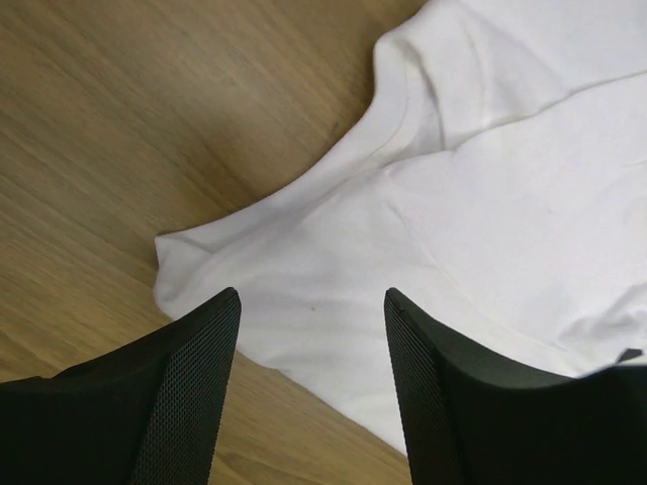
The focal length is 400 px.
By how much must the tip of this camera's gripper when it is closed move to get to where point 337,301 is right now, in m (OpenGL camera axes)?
(0.012, -0.011, -0.066)

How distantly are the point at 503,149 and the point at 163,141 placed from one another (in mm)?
176

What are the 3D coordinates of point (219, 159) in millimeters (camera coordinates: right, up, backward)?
(-49, 41, -183)

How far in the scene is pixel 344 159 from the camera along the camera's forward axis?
19.5 cm

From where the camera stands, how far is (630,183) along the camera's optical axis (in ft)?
0.797

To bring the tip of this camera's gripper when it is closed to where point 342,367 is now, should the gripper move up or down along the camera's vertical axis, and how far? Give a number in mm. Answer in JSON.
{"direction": "down", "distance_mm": 50}

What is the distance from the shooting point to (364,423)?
242 millimetres

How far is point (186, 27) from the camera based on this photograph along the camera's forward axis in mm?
166

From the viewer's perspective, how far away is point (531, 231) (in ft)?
0.767

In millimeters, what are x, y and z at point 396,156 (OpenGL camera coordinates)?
(36, 47, -203)

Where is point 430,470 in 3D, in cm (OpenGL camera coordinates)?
(2.3, -5.0, -8.8)

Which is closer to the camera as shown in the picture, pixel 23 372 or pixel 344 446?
pixel 23 372

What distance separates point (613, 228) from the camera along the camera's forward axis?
248 millimetres

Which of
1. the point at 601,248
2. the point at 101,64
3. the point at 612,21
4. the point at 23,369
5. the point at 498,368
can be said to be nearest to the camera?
the point at 498,368

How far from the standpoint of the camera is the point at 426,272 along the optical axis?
223 mm

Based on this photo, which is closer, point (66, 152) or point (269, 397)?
point (66, 152)

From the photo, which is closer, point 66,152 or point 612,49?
point 66,152

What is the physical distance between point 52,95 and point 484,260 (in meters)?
0.228

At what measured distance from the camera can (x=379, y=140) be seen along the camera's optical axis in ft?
0.645

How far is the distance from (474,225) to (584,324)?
11.7 cm

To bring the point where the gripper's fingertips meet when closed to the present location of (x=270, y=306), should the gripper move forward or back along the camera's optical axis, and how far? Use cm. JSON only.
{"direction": "forward", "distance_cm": 5.7}

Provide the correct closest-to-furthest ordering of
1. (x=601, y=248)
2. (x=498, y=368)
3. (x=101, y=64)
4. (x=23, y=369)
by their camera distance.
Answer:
(x=498, y=368)
(x=101, y=64)
(x=23, y=369)
(x=601, y=248)

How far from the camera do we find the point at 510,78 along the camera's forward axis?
0.208 m

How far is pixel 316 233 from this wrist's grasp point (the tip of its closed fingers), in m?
0.058

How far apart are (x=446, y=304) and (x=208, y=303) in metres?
0.152

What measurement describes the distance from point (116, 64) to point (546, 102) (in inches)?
8.50

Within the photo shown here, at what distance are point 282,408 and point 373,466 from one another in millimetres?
80
